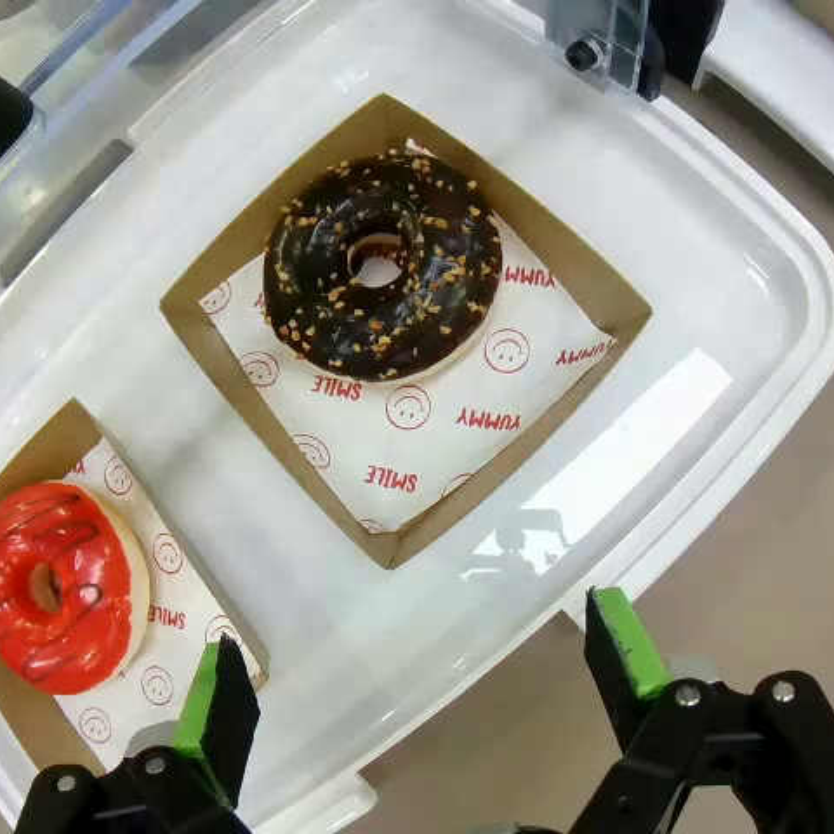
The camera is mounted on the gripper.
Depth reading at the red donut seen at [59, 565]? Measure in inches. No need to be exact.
Approx. 9 inches
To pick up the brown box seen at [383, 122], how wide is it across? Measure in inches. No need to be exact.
Approx. 6 inches
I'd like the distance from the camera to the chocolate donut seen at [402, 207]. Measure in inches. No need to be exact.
Approx. 9 inches
